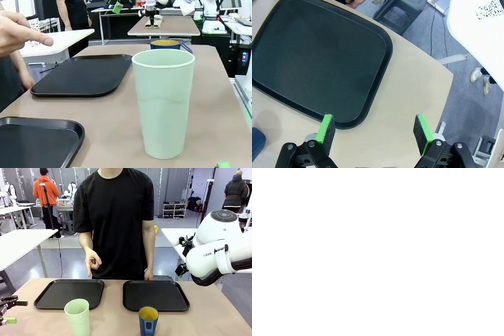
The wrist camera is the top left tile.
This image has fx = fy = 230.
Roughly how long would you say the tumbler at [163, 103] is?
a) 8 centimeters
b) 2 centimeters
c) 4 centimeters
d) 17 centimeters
d
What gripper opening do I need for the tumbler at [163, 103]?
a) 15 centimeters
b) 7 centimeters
b
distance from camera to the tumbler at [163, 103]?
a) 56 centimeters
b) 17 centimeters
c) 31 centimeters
c
